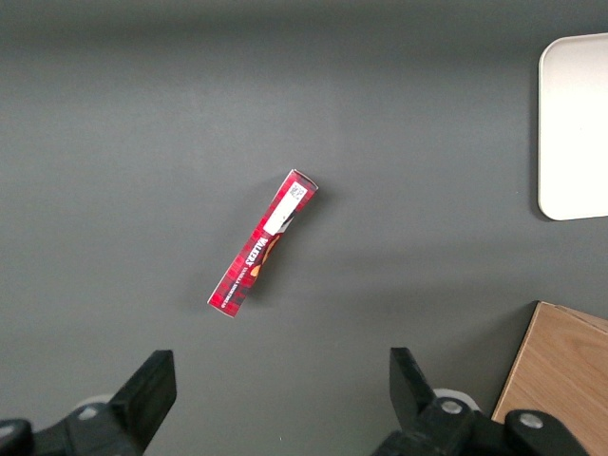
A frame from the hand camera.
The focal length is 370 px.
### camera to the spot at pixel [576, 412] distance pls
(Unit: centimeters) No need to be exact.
About 46 centimeters

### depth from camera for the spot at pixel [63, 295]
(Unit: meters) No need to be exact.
About 0.57 meters

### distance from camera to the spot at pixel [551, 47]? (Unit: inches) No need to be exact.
About 21 inches

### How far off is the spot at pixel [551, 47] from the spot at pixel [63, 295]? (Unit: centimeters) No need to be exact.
About 82 centimeters

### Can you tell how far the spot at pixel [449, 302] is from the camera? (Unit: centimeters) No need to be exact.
About 59 centimeters

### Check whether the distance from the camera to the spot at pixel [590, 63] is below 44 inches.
Yes

